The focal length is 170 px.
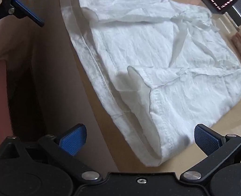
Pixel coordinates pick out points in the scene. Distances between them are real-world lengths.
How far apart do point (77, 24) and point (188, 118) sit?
149 millimetres

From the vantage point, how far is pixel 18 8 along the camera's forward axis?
0.466ft

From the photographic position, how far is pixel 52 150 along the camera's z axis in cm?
7.5

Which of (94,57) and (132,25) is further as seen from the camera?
(132,25)

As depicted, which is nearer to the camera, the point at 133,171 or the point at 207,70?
the point at 133,171

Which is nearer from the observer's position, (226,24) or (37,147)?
(37,147)

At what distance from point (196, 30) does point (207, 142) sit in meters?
0.26

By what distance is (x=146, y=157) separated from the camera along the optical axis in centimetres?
13.0

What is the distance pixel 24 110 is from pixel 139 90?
0.62 metres

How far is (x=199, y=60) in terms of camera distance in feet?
0.79

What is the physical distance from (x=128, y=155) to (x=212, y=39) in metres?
0.31

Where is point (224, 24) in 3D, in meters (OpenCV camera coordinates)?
(0.400, -0.281, 0.540)

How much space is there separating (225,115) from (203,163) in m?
0.21

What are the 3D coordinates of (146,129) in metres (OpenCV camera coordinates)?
(0.020, 0.024, 0.133)

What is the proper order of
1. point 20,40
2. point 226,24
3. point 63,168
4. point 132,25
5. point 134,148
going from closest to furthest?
point 63,168, point 134,148, point 132,25, point 20,40, point 226,24

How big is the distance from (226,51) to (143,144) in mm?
326

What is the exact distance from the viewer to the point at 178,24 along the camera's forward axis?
0.830 ft

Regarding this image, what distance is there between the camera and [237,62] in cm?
34.0

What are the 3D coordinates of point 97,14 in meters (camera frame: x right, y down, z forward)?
(-0.024, -0.080, 0.155)

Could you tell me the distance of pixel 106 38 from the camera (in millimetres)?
168

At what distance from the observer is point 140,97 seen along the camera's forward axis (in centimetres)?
13.9

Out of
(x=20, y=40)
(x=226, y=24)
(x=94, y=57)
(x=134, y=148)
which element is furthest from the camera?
(x=226, y=24)

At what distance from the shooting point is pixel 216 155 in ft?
0.22
